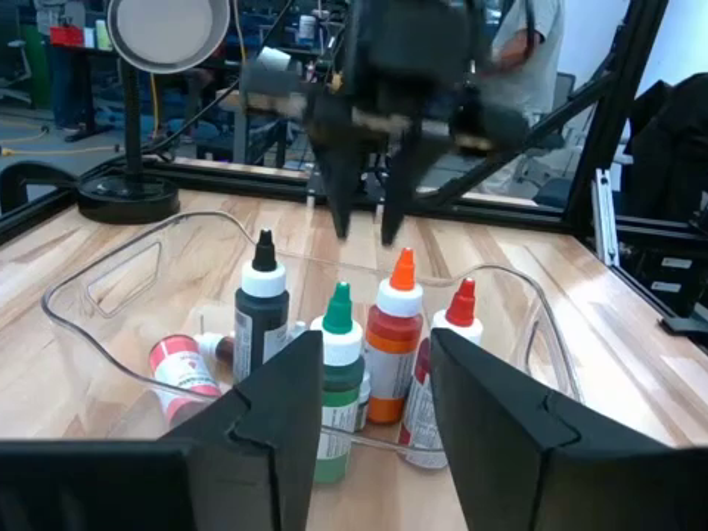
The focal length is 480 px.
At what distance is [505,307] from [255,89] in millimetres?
363

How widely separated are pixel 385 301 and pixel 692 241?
2.381 feet

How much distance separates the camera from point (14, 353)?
341 mm

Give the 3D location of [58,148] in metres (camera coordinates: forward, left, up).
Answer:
(3.643, 2.321, 0.920)

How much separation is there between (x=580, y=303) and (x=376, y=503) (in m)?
0.39

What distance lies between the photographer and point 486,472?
0.251ft

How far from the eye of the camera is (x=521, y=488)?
66 millimetres

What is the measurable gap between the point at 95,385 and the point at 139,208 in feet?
1.06

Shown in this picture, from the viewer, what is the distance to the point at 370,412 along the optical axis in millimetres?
328

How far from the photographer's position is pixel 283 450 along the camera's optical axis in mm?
63

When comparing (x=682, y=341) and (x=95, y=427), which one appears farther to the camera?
(x=682, y=341)

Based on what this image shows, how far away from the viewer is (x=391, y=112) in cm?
29.1

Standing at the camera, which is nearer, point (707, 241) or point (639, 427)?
point (639, 427)

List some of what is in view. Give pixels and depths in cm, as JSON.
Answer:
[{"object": "black bottle", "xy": [261, 313], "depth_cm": 29.6}]

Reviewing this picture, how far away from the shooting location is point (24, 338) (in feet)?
1.18

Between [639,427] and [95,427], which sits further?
[639,427]

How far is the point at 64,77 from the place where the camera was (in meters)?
3.92

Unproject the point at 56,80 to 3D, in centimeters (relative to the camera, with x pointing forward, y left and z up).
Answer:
(389.1, 249.2, 155.1)
